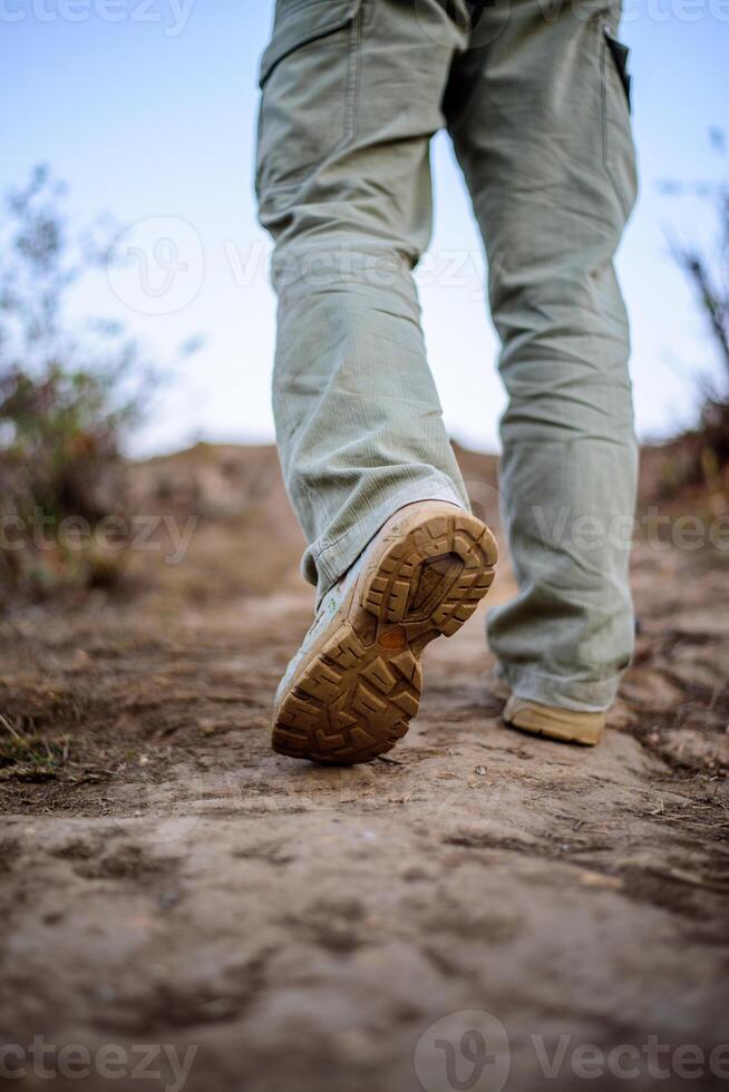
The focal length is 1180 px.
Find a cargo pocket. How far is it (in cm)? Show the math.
Pixel: (618, 117)
Edges: (609, 28), (627, 215)
Span in the image = sqrt((627 - 609)**2 + (215 - 28)**2) = 188 px
Real span ~ 18.2 cm
Distance from the camera = focal length * real span / span in the image = 1180 * 18.2 / 188 = 114.2 cm
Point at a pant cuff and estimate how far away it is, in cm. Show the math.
Pixel: (363, 534)
Edges: (304, 577), (441, 481)
Span in the image = sqrt((441 - 304)**2 + (577 - 481)**2) = 167 px
Real span ~ 12.8 cm
Distance from the camera = focal length * real span / span in the image = 1180 * 12.8 / 167 = 90.4 cm
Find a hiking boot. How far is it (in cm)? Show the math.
Pixel: (381, 634)
Edges: (299, 757), (464, 512)
Span in the image = sqrt((464 - 299)**2 + (757 - 512)**2) = 295 px
Real span ~ 22.2 cm
Distance from the camera = focal length * real span / span in the image = 1180 * 22.2 / 295 = 88.8 cm
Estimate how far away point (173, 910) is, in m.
0.676
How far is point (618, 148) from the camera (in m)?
1.146
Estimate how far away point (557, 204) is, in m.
1.128
